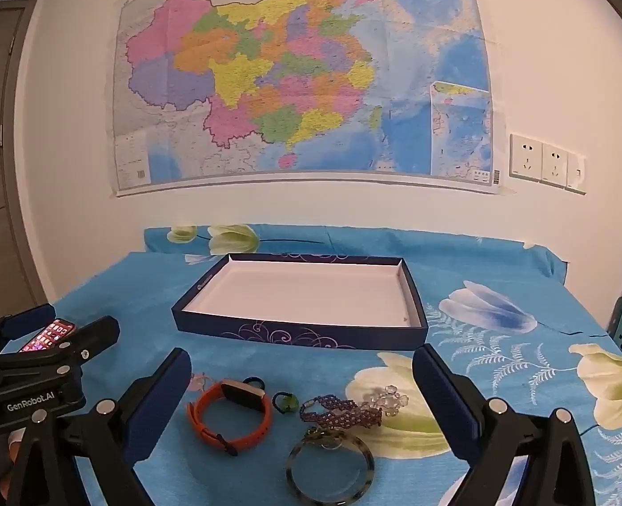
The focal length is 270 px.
In the real scene, the orange watch at column 230, row 415 and the blue flowered cloth at column 254, row 477 are separated by 2.5 inches, point to point.
The segment joining the point at column 367, row 345 and the point at column 306, row 388 has a length of 3.1 inches.
Seen from the camera, the blue flowered cloth at column 254, row 477 lies at a depth of 5.6 inches.
Seen from the camera, the point at column 175, row 146 lies at a depth of 21.2 inches.
